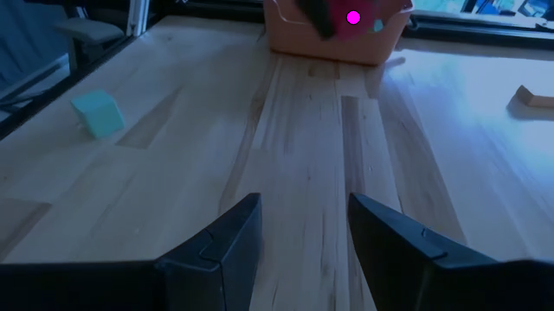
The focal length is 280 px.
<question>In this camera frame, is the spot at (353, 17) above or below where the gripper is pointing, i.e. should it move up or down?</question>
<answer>up</answer>
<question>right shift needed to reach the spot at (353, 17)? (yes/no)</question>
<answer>yes</answer>
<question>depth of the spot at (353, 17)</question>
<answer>about 19 cm</answer>
